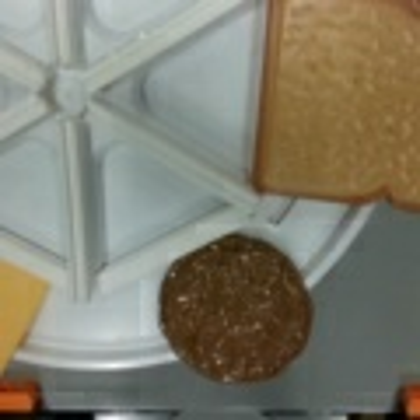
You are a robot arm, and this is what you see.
The width across the brown patty works out to 0.07 m.
The distance between the lens and the brown patty is 0.25 m.
